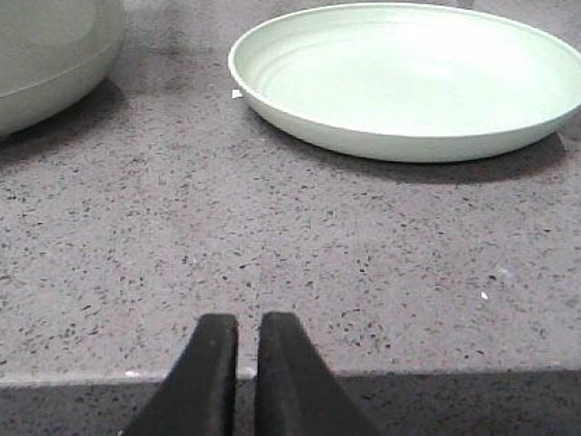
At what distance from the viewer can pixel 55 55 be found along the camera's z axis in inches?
13.20

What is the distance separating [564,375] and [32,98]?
0.854ft

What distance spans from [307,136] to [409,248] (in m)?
0.084

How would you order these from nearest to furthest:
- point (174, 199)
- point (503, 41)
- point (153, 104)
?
point (174, 199)
point (153, 104)
point (503, 41)

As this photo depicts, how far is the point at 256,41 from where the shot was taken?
42.8cm

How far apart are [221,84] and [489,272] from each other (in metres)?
0.218

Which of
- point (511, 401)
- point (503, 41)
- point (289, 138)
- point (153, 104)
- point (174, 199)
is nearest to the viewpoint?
point (511, 401)

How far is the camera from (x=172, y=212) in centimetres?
31.0

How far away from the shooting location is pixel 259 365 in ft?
0.331

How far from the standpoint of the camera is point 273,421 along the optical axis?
8.9 cm

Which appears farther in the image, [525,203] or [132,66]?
[132,66]

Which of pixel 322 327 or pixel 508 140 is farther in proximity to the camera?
pixel 508 140

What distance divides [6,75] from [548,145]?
270 millimetres

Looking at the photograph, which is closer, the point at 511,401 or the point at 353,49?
the point at 511,401

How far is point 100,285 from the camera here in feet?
0.880

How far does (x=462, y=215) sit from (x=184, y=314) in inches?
5.27

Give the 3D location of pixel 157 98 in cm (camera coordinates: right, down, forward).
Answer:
(-7.9, -7.1, 41.1)

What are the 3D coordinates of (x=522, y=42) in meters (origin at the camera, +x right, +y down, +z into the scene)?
(0.139, -0.106, 0.427)

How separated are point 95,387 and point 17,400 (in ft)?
0.086

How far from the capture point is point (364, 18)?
472 mm

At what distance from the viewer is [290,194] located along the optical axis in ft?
1.067

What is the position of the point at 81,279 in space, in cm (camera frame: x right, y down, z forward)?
(-8.1, 2.4, 27.0)

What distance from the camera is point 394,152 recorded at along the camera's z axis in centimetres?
32.5
